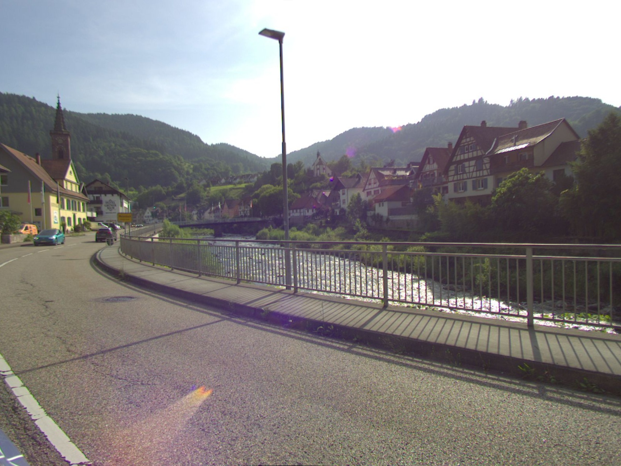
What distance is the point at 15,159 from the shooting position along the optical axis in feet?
185

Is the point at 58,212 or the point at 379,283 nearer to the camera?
the point at 379,283

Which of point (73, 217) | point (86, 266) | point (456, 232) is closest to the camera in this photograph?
point (86, 266)

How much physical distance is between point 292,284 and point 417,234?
5081 centimetres

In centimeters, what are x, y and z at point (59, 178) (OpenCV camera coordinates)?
(-4453, -944, 6652)

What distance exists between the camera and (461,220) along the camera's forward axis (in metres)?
47.8

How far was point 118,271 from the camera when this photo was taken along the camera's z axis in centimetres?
1423

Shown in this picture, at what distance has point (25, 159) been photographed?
62640 millimetres

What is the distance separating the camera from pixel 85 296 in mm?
9915

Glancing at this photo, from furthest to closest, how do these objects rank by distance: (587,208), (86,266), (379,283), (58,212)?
(58,212) > (587,208) > (86,266) > (379,283)

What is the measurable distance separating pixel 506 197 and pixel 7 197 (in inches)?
2687

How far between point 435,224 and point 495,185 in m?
8.82

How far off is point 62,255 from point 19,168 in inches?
1685

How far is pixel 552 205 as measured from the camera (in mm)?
38426

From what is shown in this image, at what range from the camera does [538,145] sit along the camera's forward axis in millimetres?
45422

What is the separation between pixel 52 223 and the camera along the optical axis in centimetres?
5967

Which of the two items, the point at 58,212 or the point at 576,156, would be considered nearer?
the point at 576,156

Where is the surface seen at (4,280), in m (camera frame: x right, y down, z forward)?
(-10.37, 1.57, 12.62)

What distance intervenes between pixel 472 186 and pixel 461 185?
8.47 ft

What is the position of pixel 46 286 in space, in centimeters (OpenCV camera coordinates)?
(-823, 161, 1165)

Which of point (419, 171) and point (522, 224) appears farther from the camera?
point (419, 171)

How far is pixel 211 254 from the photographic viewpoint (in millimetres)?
11599

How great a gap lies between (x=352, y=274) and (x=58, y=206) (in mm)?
69673
